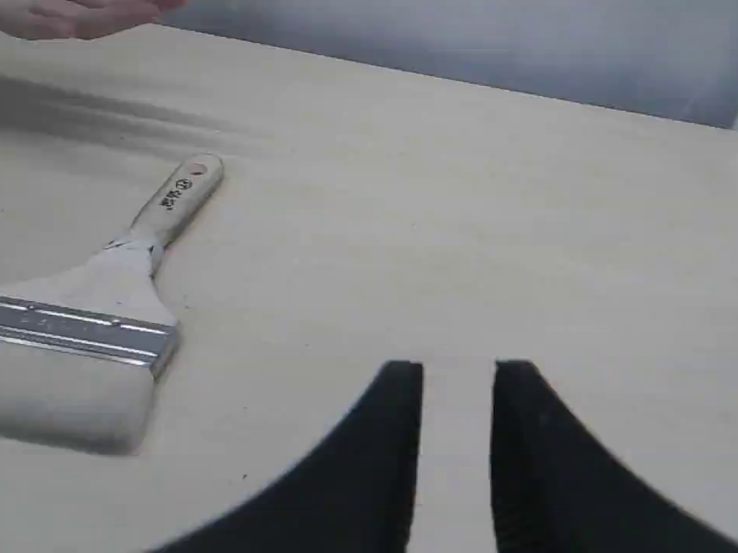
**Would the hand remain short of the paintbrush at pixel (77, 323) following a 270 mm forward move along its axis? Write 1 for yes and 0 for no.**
0

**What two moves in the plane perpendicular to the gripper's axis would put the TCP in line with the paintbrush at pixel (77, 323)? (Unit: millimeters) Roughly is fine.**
left 172 mm, down 74 mm

